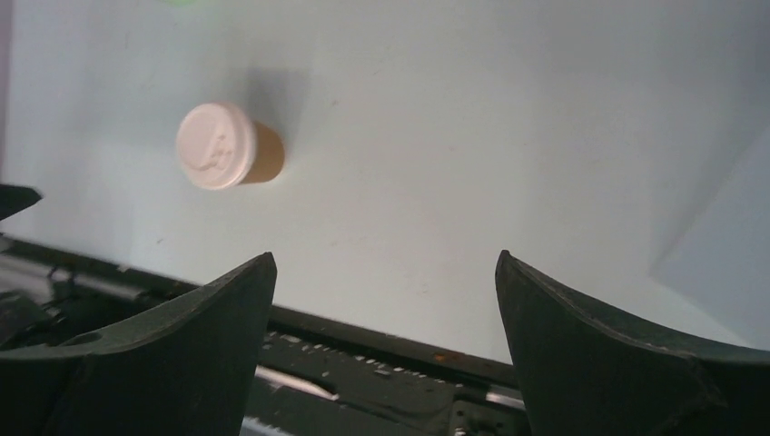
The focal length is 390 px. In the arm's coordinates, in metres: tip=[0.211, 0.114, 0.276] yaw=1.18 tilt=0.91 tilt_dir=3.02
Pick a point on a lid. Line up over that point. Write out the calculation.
Lid: pixel (215, 135)
Going straight down, the gripper lands at: (467, 228)
Offset right in the image ≈ -0.227 m
Offset up in the image ≈ 0.089 m
Image right, in the arm's axes = (cos(yaw), sin(yaw)) = (cos(1.18), sin(1.18)) = (0.381, 0.925)
Image up, in the arm's axes = (-sin(yaw), cos(yaw)) = (-0.925, 0.381)
Move = offset right × image right + offset up × image up = -0.227 × (0.381, 0.925) + 0.089 × (-0.925, 0.381) = (-0.169, -0.176) m
New position = tip + move = (0.211, 0.114) + (-0.169, -0.176) = (0.042, -0.062) m
Length of the move = √((-0.169)² + (-0.176)²) = 0.244 m
Lined up before moving (within 0.02 m)? 0.244 ≥ 0.02, so no
